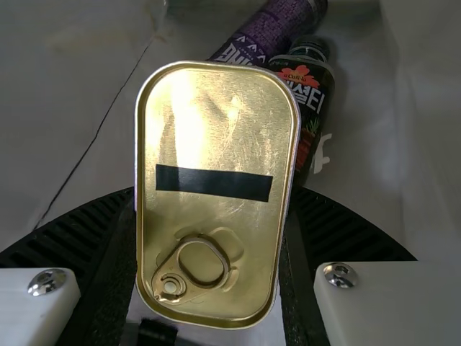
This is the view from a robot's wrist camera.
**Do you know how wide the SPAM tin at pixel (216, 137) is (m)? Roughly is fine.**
0.05 m

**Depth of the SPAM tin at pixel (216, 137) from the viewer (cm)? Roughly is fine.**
10 cm

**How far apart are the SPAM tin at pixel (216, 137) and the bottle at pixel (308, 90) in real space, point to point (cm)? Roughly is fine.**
15 cm

